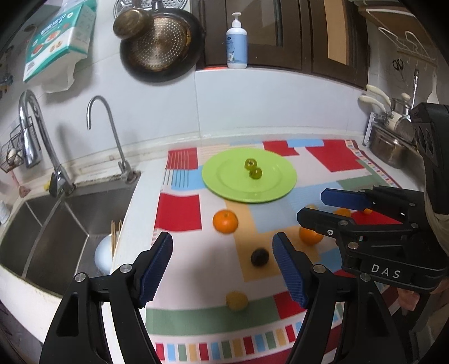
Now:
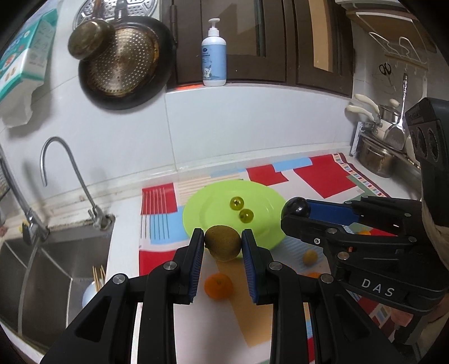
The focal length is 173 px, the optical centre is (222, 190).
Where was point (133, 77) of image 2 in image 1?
[168, 56]
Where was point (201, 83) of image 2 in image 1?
[225, 65]
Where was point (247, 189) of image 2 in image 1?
[260, 155]
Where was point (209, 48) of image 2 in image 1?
[232, 37]
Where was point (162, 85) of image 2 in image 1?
[192, 65]
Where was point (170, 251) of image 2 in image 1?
[187, 196]
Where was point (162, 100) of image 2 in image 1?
[192, 76]
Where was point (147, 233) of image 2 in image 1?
[169, 181]
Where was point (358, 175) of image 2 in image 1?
[368, 161]
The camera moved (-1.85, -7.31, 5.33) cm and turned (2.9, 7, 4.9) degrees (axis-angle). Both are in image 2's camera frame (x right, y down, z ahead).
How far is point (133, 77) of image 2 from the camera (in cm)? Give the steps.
Same point in image 1: (168, 56)
Lens distortion: too large to triangulate
Depth ≈ 24.8 cm
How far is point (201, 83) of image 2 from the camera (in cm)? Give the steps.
Same point in image 1: (225, 65)
Lens distortion: too large to triangulate
Depth ≈ 38.3 cm
